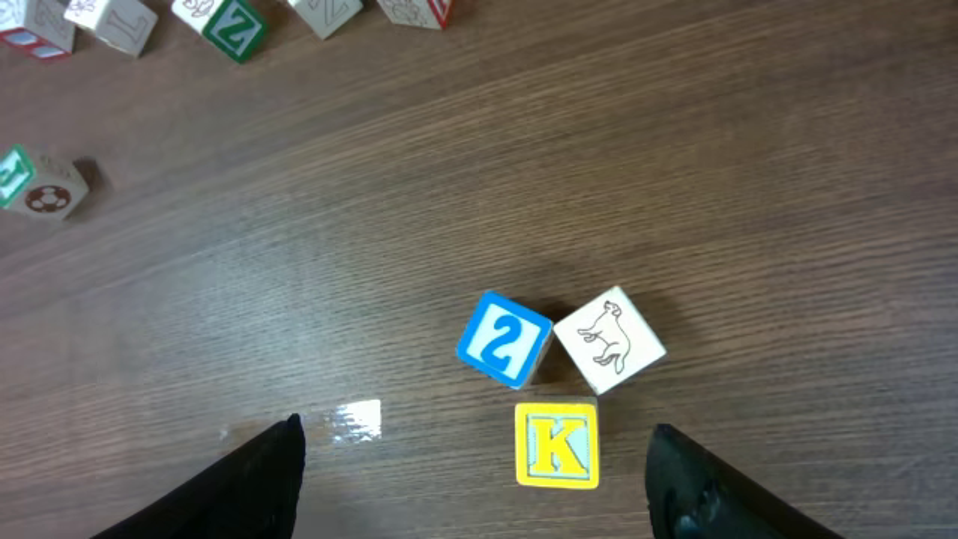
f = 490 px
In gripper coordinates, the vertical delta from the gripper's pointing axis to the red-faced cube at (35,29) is 8 cm up.
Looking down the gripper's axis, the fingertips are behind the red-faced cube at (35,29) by 27 cm.
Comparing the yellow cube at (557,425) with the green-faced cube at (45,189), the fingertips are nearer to the yellow cube.
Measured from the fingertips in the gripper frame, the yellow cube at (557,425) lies 3 cm right, 5 cm down and 6 cm forward.
